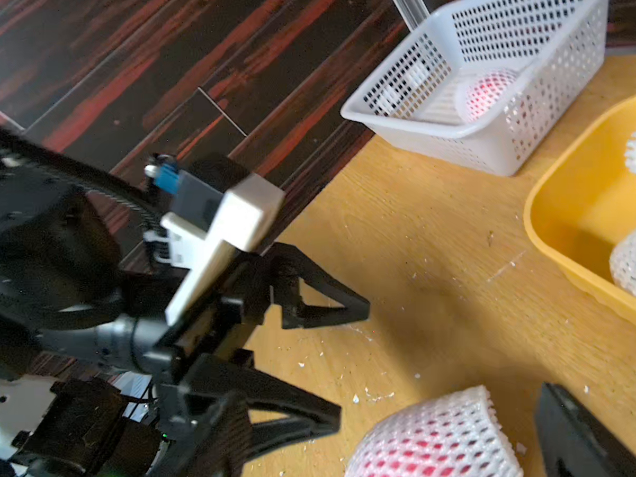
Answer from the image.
Question: how far is it the surface at x=67, y=421 to the surface at x=578, y=448
Answer in centimeters. Just the number.
Answer: 50.1

Question: Depth reading at the surface at x=578, y=448? Answer in centimeters. Just the number.
Answer: 7.3

Question: Estimate the distance from the camera to the surface at x=563, y=295. Answer in centimeters. Just the number.
Answer: 26.0

